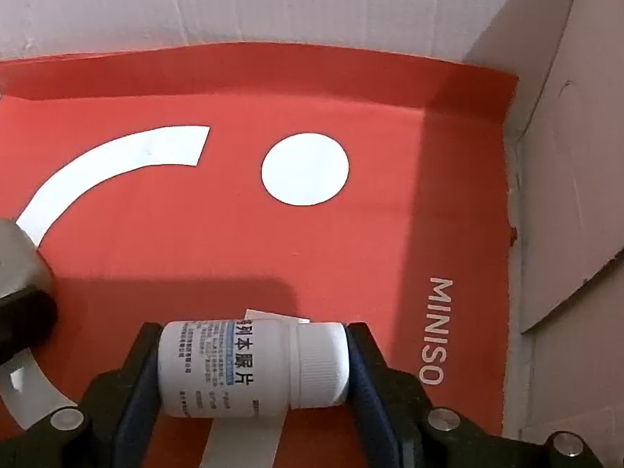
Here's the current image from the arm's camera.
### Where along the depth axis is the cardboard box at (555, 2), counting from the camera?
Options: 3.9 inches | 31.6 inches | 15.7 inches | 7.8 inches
3.9 inches

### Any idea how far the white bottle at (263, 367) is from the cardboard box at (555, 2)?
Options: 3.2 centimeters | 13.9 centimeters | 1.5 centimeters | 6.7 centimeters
13.9 centimeters

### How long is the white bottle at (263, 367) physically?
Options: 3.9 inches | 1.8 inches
1.8 inches

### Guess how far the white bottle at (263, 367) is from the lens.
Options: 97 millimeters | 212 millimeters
97 millimeters

